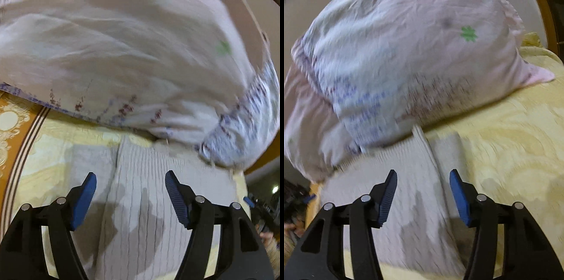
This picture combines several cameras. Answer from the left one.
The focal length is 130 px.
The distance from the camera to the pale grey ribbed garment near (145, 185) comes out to 7.4 inches.
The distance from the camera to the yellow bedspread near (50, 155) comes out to 5.5 inches.
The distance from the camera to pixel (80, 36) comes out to 3.2 inches.
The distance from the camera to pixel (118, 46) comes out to 3.8 inches.
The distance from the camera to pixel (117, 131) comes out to 8.5 inches.
